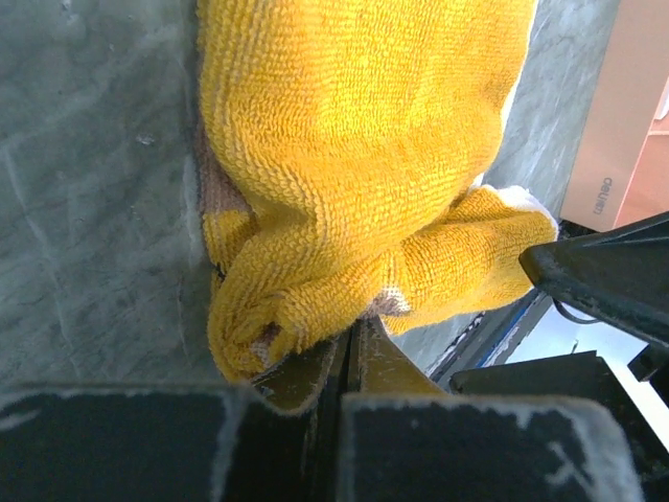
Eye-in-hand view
depth from camera for the surface at (x=621, y=94)
Report lengths in centimeters. Reply in plain English.
=> It's 28.9 centimetres away.
From the viewpoint of this shot, is the surface at (x=497, y=426) under 8 centimetres away?
=> yes
Report the depth value at the surface at (x=29, y=249). Report lengths in centimeters. Reply in plain English.
=> That's 8.4 centimetres.
What is the distance between the surface at (x=592, y=163) and the surface at (x=520, y=131), measured point to point (centimeters)? Reply in plain English.
=> Estimated: 13.7 centimetres.
